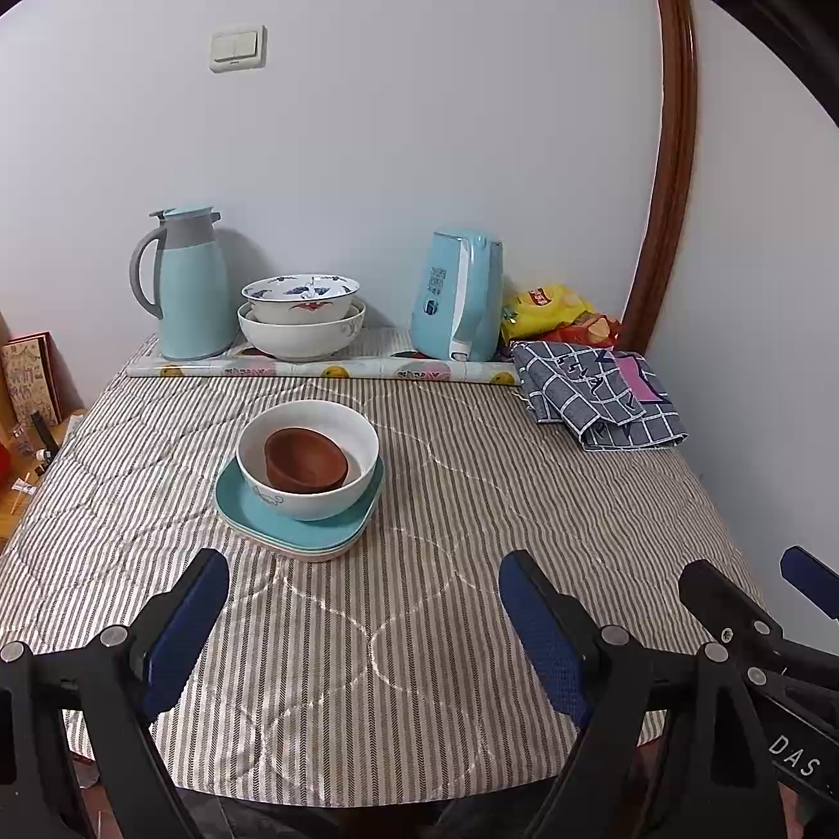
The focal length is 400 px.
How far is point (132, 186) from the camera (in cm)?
49.9
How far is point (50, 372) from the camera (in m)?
0.68
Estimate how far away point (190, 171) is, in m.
0.50
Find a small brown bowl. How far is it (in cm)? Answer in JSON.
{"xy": [304, 461], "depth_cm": 34.7}
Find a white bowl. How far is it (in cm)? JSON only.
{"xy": [339, 423], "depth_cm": 37.0}
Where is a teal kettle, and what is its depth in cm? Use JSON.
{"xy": [193, 307], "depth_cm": 53.3}
